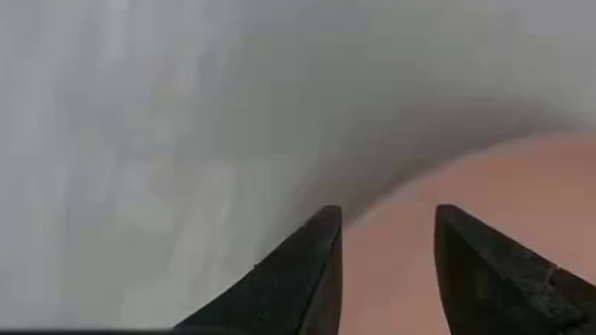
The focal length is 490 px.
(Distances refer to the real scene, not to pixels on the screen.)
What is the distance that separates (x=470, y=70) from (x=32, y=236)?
15.1 cm

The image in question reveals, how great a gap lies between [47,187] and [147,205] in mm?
29

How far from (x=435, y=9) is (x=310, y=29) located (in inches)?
1.62

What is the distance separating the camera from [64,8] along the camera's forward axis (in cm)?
14.2

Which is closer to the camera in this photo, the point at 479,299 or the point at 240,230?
the point at 479,299

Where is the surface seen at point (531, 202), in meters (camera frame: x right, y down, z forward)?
(0.085, 0.013, 0.170)

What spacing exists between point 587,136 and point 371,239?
0.087m

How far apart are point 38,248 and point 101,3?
0.260 feet

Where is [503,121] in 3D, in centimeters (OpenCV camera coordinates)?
(7.3, -1.6, 16.7)

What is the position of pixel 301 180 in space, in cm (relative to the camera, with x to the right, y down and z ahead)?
(0.1, 0.4, 16.6)

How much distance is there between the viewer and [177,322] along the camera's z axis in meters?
0.177

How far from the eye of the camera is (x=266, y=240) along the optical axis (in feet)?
0.563

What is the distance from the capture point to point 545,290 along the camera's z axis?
0.063 meters

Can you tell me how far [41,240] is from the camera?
0.534 feet

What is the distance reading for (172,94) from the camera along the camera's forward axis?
152 mm

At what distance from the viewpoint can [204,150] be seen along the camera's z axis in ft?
0.522

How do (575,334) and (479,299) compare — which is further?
(479,299)

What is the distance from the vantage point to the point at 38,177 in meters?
0.156

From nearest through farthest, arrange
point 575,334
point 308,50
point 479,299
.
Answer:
point 575,334 < point 479,299 < point 308,50

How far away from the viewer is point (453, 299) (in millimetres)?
89

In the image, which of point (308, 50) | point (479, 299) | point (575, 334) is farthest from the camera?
point (308, 50)

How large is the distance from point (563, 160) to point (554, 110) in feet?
0.060

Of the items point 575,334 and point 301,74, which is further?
point 301,74
